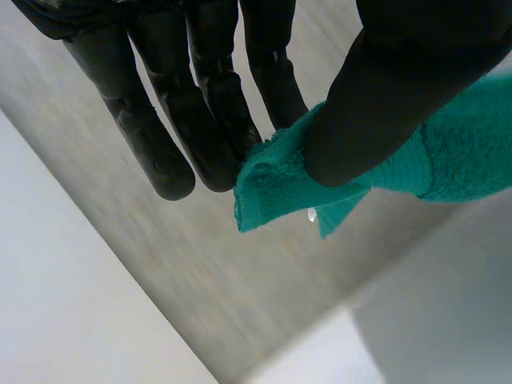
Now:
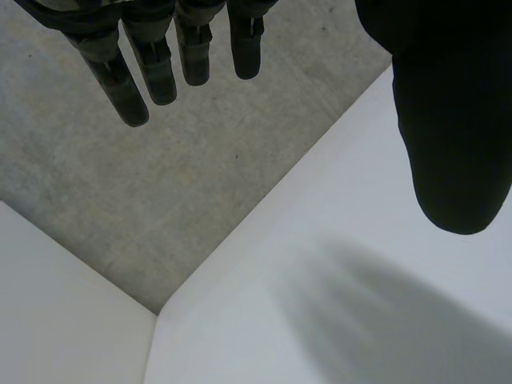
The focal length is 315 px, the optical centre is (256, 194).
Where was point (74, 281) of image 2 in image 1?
[160, 347]
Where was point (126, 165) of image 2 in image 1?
[228, 228]
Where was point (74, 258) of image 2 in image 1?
[162, 317]
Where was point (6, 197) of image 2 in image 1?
[113, 244]
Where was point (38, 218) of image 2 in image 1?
[136, 269]
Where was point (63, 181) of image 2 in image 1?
[166, 236]
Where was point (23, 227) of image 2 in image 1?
[123, 278]
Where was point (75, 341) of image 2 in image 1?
out of view
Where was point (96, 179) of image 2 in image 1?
[197, 238]
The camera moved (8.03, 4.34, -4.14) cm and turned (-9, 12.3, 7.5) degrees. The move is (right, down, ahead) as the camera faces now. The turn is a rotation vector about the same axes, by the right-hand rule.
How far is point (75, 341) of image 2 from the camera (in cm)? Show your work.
Match in image 1: out of view, so can't triangulate
Estimated depth ≈ 42.6 cm
